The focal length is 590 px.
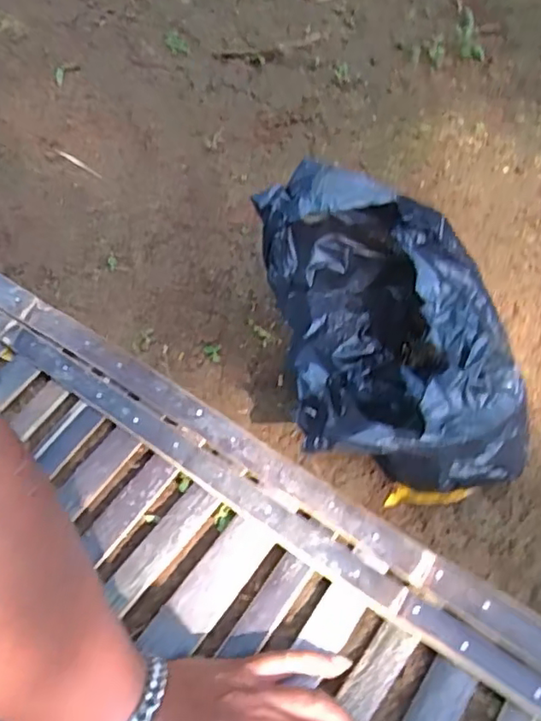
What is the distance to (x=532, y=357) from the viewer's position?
0.479m

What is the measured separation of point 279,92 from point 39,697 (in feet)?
2.041

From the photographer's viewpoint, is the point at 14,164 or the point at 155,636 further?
the point at 14,164

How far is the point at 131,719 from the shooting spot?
0.997ft

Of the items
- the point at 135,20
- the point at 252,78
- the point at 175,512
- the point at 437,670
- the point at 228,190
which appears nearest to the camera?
the point at 437,670

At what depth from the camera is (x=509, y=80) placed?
65.4 cm

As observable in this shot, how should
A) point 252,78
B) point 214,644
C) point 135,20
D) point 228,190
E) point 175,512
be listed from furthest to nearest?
point 135,20, point 252,78, point 228,190, point 175,512, point 214,644

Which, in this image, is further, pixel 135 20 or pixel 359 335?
pixel 135 20

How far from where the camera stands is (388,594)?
37.8 cm

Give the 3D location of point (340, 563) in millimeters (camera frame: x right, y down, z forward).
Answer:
(49, 142, 394)

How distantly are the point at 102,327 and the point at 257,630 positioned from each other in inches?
12.08

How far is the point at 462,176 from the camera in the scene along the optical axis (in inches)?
23.21

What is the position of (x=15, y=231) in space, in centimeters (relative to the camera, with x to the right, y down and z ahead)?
(-25.5, -12.5, 63.8)

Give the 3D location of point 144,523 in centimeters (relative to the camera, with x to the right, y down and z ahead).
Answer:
(-9.7, 12.7, 45.1)

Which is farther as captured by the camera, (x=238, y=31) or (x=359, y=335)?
(x=238, y=31)

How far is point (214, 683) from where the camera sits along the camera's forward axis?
33.5cm

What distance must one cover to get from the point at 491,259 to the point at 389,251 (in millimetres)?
152

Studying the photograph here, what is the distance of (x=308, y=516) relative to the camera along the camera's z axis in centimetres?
41.8

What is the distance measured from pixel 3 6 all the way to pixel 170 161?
0.422 meters

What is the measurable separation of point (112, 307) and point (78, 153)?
8.56 inches

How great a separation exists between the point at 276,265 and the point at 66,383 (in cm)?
22.1

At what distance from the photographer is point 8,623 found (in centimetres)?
21.1

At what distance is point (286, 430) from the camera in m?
0.474
